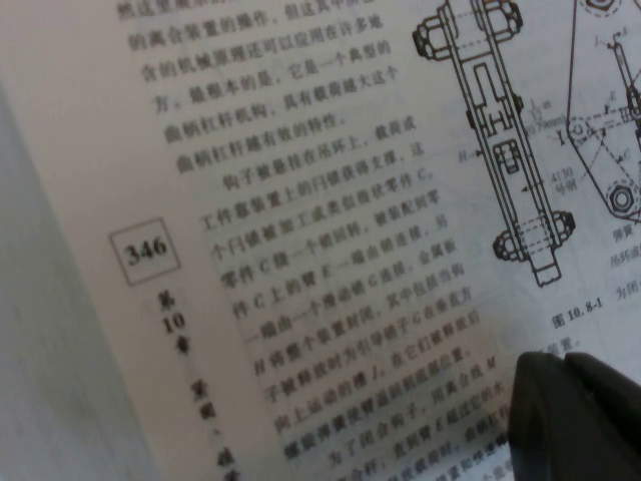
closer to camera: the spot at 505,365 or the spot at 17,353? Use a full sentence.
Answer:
Looking at the spot at 505,365 and the spot at 17,353, what sits nearer the lens is the spot at 17,353.
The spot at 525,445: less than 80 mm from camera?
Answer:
No
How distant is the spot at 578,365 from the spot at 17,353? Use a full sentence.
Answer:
The segment joining the spot at 17,353 and the spot at 578,365 has a length of 91 mm.
